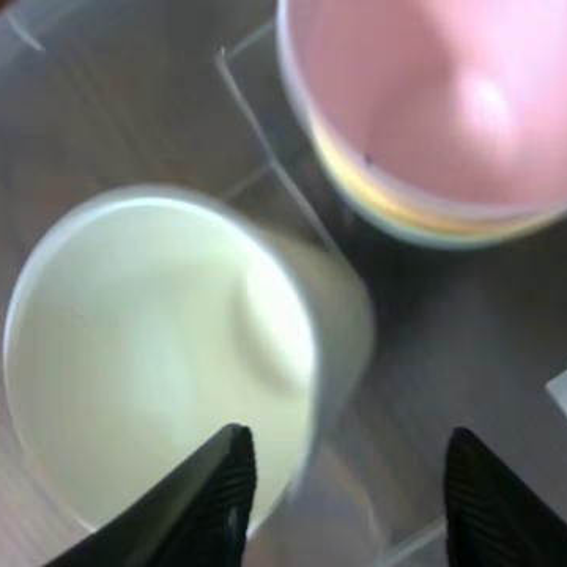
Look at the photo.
### gripper to the pink cup at [479, 117] move?? left right up down fwd back
(Unit: meters)
0.053 right; 0.046 up; 0.139 forward

